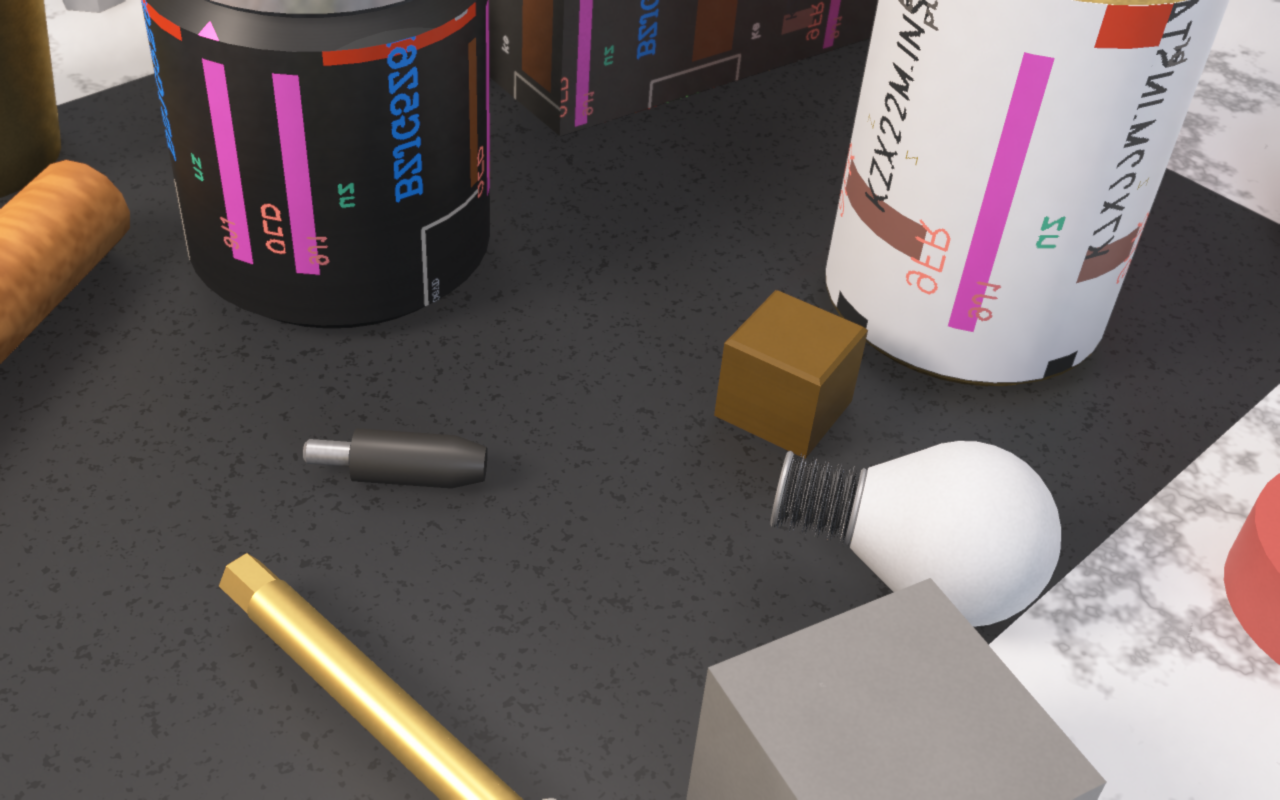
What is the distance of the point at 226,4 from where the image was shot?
0.29m

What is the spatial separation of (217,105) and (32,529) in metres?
0.10

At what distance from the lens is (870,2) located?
1.541 ft

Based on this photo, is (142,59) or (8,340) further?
(142,59)

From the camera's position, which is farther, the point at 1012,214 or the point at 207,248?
the point at 207,248

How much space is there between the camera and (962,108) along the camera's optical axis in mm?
299

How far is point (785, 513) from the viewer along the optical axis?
0.946 ft

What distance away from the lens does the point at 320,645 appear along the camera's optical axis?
10.20 inches

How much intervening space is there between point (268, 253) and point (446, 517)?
3.09 inches

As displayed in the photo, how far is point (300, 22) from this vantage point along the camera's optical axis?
0.952 feet

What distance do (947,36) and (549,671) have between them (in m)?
0.15

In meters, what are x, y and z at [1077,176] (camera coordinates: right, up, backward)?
(0.095, 0.049, -0.302)

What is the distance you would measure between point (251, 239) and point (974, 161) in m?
0.17

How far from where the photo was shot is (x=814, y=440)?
0.32 m

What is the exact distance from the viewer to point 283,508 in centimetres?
30.2

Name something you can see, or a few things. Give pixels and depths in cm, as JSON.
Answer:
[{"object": "plug", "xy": [403, 458], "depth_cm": 30.2}]

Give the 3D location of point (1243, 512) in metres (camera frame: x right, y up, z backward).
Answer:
(0.140, -0.026, -0.322)

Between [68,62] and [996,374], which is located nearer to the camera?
[996,374]
